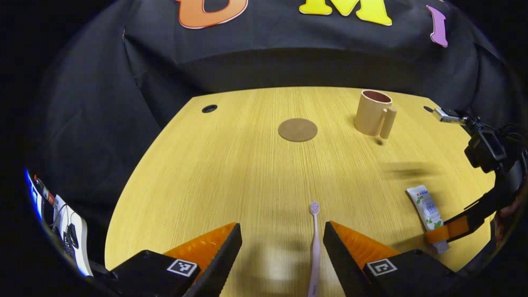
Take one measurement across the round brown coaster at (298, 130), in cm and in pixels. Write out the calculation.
Actual size ≈ 9.8 cm
Edges: (277, 130), (317, 130)
Size in pixels = 317 - 277 = 40 px
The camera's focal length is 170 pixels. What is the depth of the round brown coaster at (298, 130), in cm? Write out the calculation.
Distance from the camera = focal length · actual size / size in pixels = 170 · 9.8 / 40 = 41.7 cm
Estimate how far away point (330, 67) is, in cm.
57.2
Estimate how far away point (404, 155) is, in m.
0.330
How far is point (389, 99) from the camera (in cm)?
33.0
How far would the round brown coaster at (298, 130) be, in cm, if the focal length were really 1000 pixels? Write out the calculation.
Distance from the camera = focal length · actual size / size in pixels = 1000 · 9.8 / 40 = 245.0 cm
